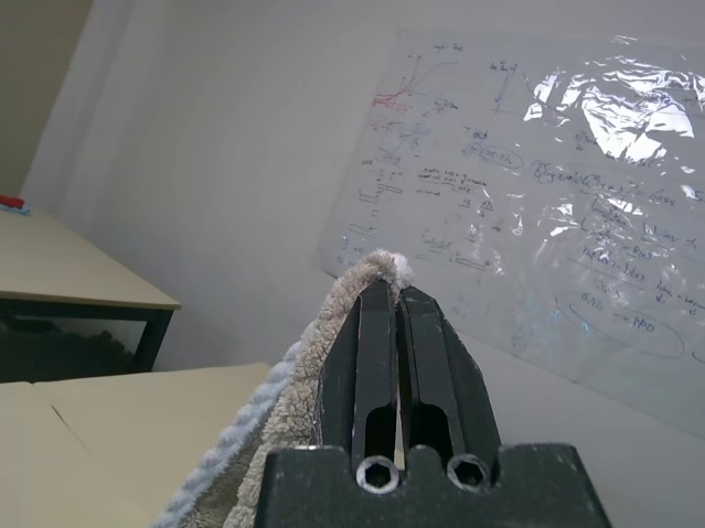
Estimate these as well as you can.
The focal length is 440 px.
Quick one: depth of the spot at pixel 319,507? Give it in cm. Round it.
Answer:
6
Where along the depth axis is the spot at pixel 18,289, counting from the camera? Give it in cm. Round it.
Answer:
100
How far away from the viewer does the spot at pixel 631,419 sit? Give it in cm. Round it.
Answer:
81
How much is the distance from the spot at pixel 262,172 to the spot at pixel 426,107? Give it in cm. Round it.
Answer:
53
Checking: how far is the spot at pixel 262,172 from my camera right now? Give it in cm. Round it.
Answer:
130
From where this photo was taken, how far away is the spot at pixel 96,98? Give it in cm. Round it.
Answer:
177
